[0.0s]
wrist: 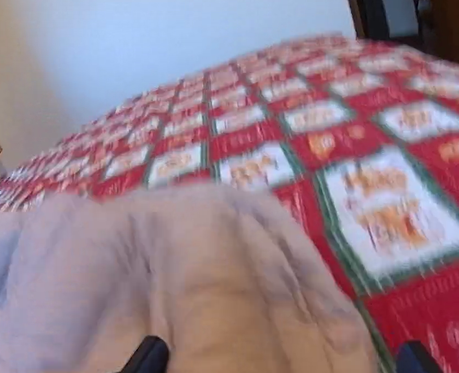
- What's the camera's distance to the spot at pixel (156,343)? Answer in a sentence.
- The camera depth at the spot at pixel (156,343) is 101 millimeters.
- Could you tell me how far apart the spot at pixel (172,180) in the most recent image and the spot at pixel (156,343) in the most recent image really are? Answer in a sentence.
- The 3D distance between the spot at pixel (172,180) in the most recent image and the spot at pixel (156,343) in the most recent image comes to 318 millimeters.
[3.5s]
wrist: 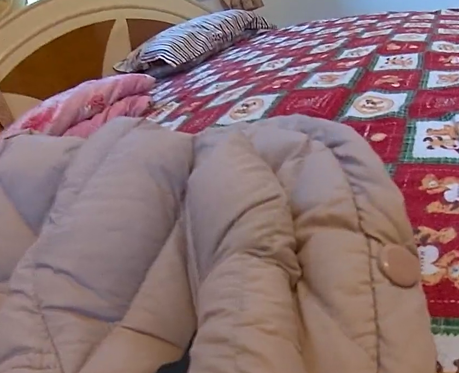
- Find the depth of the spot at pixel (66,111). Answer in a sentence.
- By my estimate, the spot at pixel (66,111) is 688 millimeters from the camera.
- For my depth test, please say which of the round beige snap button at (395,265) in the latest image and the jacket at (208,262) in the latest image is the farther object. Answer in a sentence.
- Comparing the round beige snap button at (395,265) in the latest image with the jacket at (208,262) in the latest image, the object at greater depth is the jacket.
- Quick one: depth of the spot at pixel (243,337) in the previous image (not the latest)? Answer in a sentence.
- The range from the camera to the spot at pixel (243,337) in the previous image (not the latest) is 103 millimeters.
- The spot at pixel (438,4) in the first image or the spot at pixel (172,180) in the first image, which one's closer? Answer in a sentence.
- When the spot at pixel (172,180) in the first image and the spot at pixel (438,4) in the first image are compared by distance to the camera, the closer is the spot at pixel (172,180) in the first image.
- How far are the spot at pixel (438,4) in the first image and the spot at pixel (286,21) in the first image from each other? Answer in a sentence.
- The straight-line distance between the spot at pixel (438,4) in the first image and the spot at pixel (286,21) in the first image is 1266 millimeters.
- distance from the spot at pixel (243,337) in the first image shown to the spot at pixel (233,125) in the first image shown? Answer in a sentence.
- The segment joining the spot at pixel (243,337) in the first image shown and the spot at pixel (233,125) in the first image shown has a length of 433 millimeters.
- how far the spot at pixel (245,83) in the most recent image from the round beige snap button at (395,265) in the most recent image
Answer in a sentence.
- The direct distance between the spot at pixel (245,83) in the most recent image and the round beige snap button at (395,265) in the most recent image works out to 626 millimeters.
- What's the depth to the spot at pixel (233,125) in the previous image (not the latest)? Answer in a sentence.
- The spot at pixel (233,125) in the previous image (not the latest) sits 512 millimeters from the camera.
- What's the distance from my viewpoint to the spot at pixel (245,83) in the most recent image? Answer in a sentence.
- The spot at pixel (245,83) in the most recent image lies at roughly 663 millimeters from the camera.
